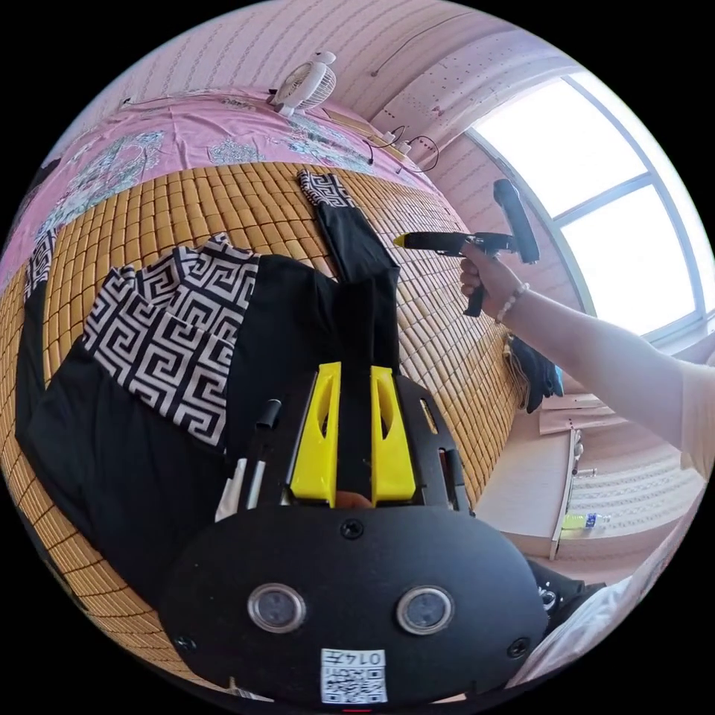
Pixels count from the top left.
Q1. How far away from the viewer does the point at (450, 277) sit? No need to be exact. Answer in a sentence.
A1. The point at (450, 277) sits about 566 millimeters away.

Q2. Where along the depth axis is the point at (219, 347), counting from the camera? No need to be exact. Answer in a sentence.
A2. It's 207 millimeters away.

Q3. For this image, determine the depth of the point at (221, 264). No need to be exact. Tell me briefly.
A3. About 225 millimeters from the camera.

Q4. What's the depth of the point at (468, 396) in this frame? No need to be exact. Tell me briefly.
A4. Depth: 450 millimeters.

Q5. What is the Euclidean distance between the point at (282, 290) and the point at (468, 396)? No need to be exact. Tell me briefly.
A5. Looks like 441 millimeters.

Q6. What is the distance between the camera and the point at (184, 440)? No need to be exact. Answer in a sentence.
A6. It's about 166 millimeters away.

